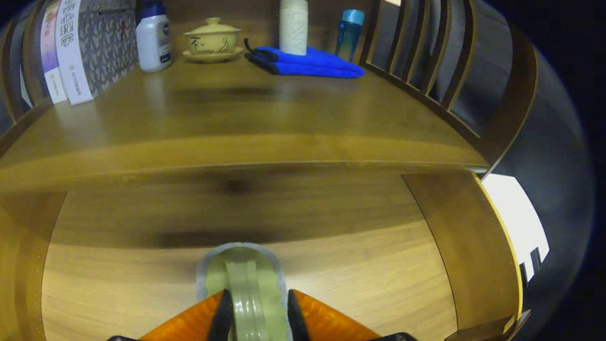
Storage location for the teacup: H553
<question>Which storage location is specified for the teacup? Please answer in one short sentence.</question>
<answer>The specified storage location is H553.</answer>
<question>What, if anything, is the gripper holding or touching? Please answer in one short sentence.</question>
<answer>A greenish object with a rounded top and a pale rim appears between the fingers, but it is not clear whether it is being gripped.</answer>
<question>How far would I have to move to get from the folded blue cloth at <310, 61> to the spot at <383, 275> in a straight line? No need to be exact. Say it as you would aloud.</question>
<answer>Twenty-nine centimetres.</answer>
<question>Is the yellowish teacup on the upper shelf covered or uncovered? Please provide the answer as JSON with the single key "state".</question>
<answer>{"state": "covered"}</answer>
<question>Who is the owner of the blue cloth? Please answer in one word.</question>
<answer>Unknown</answer>
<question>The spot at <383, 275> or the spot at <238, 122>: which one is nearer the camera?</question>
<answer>The spot at <238, 122>.</answer>
